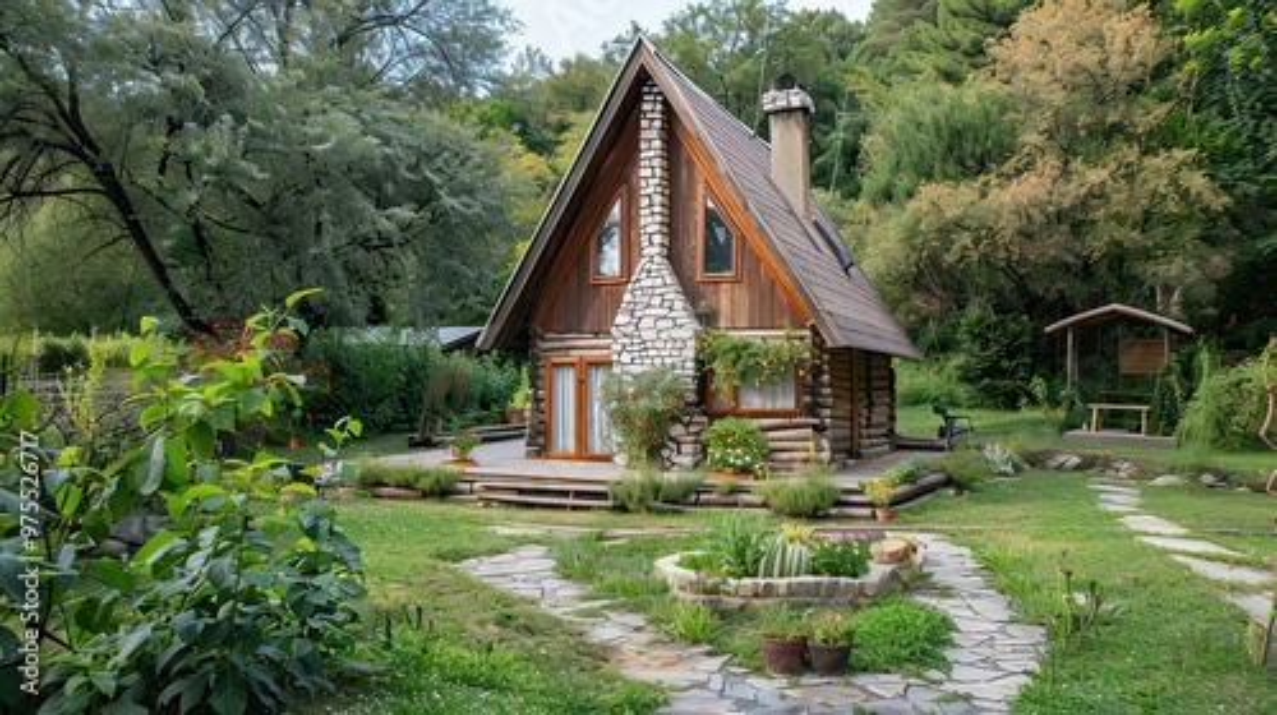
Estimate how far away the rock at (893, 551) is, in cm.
766.4
